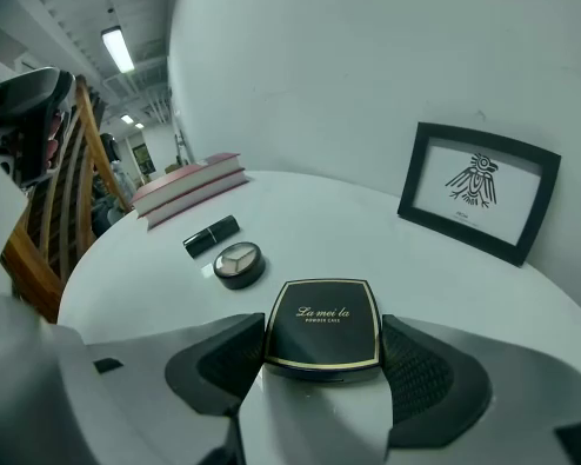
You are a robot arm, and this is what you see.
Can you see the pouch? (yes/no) no
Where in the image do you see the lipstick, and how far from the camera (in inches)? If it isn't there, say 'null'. (209, 234), 8.9 in
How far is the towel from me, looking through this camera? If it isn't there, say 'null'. null
